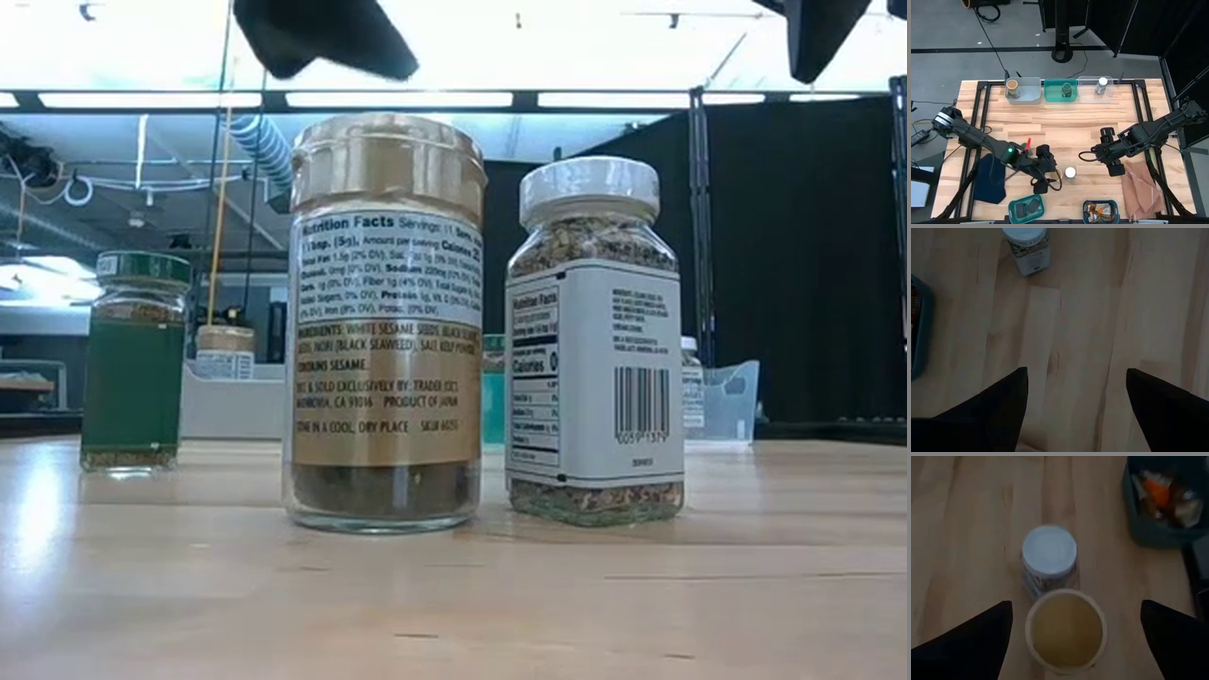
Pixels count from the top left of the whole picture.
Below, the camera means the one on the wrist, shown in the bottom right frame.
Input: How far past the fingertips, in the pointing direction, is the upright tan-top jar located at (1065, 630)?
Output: ~3.8 centimetres
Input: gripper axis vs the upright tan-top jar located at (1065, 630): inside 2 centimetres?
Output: no
